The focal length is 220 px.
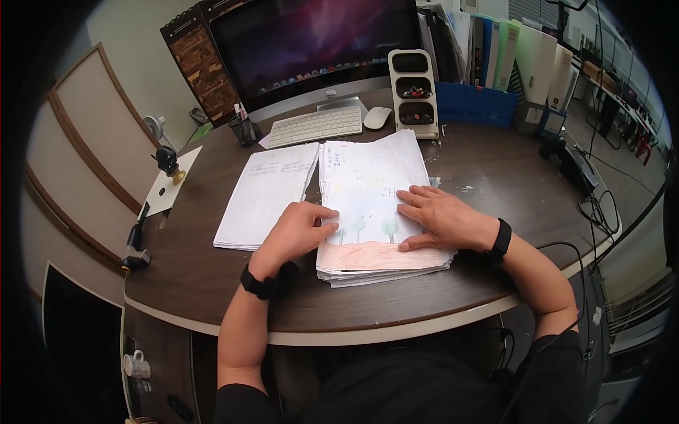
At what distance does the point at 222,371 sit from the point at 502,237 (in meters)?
0.477

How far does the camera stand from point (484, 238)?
25.3 cm

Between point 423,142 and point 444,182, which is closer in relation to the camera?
point 444,182

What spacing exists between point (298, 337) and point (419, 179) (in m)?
0.353

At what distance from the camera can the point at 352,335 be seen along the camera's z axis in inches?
11.89

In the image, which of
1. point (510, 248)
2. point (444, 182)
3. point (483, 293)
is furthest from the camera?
point (444, 182)

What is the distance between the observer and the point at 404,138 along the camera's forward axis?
436 millimetres

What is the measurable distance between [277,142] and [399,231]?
0.433 m

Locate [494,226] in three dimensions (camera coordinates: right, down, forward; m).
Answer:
(0.201, 0.011, 0.253)

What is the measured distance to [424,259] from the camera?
0.319 m

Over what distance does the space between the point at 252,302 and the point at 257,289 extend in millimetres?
20

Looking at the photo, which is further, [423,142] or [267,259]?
[423,142]

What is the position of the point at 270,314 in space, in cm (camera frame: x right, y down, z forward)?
(-13.6, 16.5, 32.8)

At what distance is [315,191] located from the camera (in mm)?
462

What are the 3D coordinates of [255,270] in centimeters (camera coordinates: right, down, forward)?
(-12.3, 6.8, 25.9)

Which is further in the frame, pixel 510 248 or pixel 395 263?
pixel 395 263

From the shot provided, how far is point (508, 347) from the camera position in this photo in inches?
12.56

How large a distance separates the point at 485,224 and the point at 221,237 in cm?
49.7

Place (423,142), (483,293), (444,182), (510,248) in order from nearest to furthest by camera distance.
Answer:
(510,248)
(483,293)
(444,182)
(423,142)

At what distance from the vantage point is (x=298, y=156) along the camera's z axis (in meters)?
0.518

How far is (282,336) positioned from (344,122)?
0.528 m

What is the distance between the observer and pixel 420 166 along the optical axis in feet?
1.307

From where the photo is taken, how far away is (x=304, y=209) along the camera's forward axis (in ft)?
0.984
